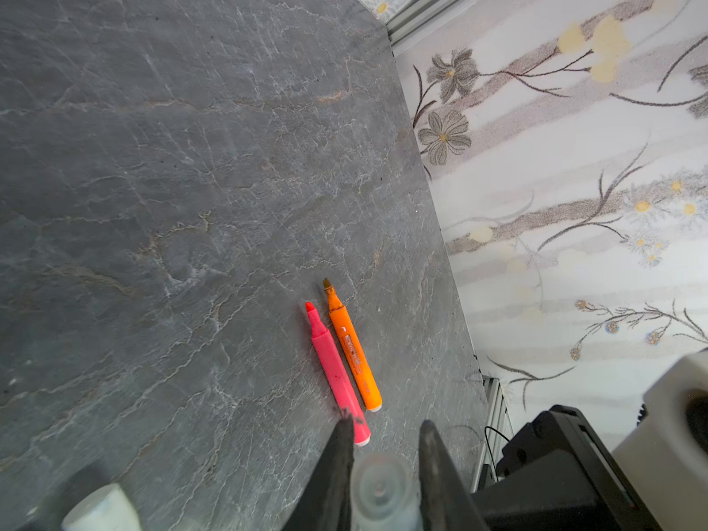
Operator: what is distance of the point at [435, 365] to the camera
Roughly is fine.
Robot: 0.41 metres.
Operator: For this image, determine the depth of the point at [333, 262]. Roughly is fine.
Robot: 0.28 metres.
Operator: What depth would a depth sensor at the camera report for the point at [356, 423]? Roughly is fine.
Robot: 0.23 metres.
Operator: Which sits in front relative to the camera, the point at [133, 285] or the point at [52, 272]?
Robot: The point at [52, 272].
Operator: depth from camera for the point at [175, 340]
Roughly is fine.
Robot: 0.16 metres.
